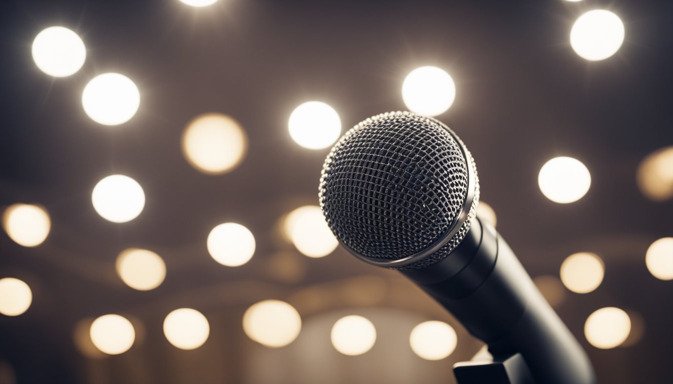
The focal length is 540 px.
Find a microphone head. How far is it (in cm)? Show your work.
Position in the image: (399, 191)
Edges: (324, 165), (474, 214)
Span in pixels = √((474 − 324)² + (214 − 165)²) = 158 px
Actual span ≈ 5.1 cm
Distance from the camera = focal length × actual span / span in pixels = 540 × 5.1 / 158 = 17.4 cm
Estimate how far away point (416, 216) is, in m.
0.170
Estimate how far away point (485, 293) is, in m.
0.193
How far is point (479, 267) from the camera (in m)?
0.190
